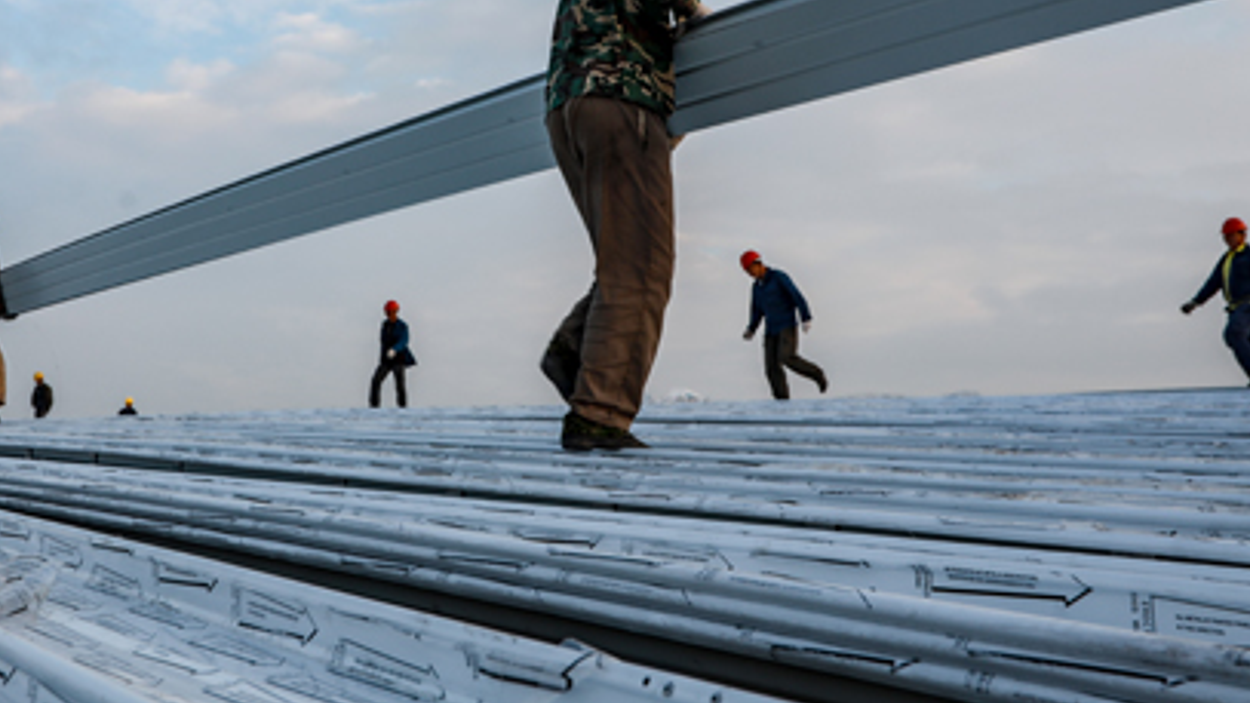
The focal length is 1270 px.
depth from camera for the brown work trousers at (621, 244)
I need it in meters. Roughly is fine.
approx. 3.7 m
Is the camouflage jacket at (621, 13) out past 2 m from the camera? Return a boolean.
true
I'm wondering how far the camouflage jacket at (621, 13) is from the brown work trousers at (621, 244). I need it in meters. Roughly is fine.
approx. 0.7 m
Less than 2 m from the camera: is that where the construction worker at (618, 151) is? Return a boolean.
false
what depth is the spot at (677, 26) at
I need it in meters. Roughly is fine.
approx. 4.0 m
